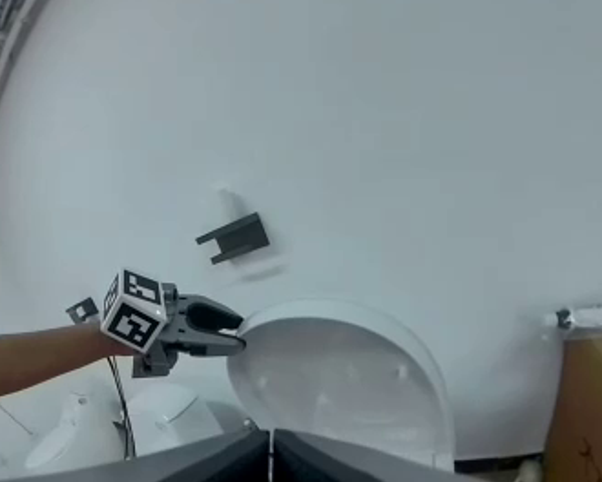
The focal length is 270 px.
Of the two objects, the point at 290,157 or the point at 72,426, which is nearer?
the point at 290,157

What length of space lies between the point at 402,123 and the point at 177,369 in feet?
4.098

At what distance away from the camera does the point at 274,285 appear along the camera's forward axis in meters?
0.806

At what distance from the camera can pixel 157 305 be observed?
301 mm

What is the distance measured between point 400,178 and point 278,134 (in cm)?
31.1

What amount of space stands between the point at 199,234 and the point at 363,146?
54.6 cm

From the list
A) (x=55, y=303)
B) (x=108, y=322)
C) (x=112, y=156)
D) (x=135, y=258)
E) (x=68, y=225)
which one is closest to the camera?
(x=108, y=322)

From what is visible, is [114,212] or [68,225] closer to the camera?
[114,212]

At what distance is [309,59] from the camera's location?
0.619 meters

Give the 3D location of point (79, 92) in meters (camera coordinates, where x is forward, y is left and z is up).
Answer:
(0.870, 0.850, 0.642)

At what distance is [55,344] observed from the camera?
27.8 cm

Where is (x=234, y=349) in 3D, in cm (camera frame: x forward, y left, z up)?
(35.2, 9.1, -14.9)

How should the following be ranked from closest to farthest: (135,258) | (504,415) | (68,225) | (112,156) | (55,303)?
1. (504,415)
2. (112,156)
3. (135,258)
4. (68,225)
5. (55,303)

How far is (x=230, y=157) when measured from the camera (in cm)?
74.8

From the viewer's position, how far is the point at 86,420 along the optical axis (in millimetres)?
1131

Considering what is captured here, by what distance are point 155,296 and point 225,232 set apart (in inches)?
15.85

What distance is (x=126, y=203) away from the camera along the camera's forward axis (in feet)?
3.026

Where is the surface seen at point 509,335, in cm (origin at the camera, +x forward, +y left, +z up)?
(61.0, -55.2, -21.8)

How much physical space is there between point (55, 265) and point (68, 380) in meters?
1.040

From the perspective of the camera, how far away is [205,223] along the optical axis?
32.64 inches

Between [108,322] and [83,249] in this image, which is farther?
[83,249]

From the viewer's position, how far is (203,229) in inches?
32.99

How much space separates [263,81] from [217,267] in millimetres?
553
